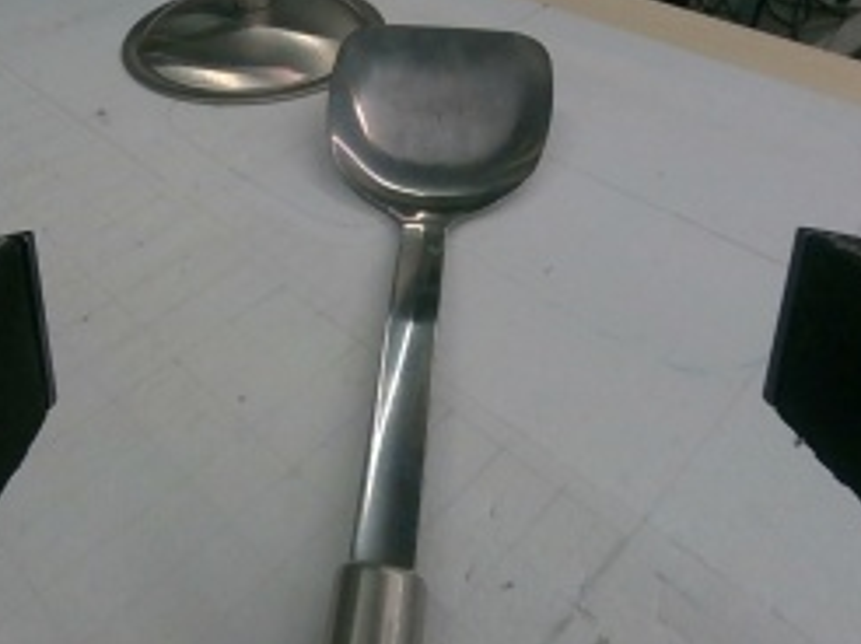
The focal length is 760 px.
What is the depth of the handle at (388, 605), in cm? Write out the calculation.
Real size ≈ 1.9 cm
Opposite edges: (337, 605), (421, 605)
Size in pixels = 421 - 337 = 84 px
Depth = focal length · real size / size in pixels = 760 · 1.9 / 84 = 17.2 cm
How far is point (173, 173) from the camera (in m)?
0.33
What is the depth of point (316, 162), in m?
0.33
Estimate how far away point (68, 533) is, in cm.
20.6
